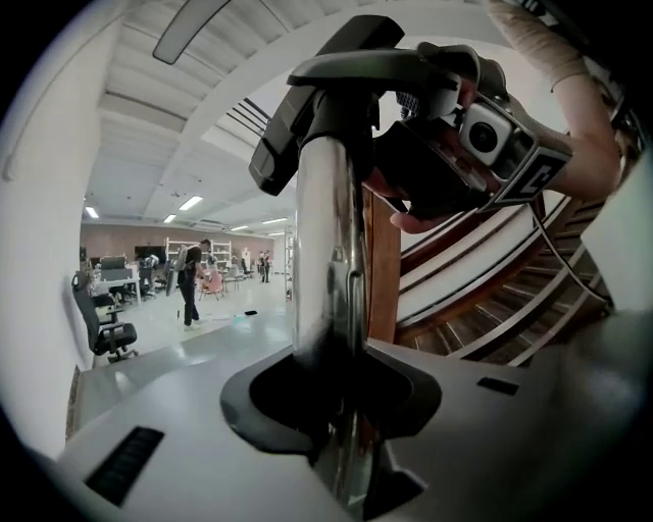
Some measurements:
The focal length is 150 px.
**Question:** Depth to the spot at (267, 144), please. In cm, please. Tell me briefly.
**Answer:** I'd say 15.5 cm.

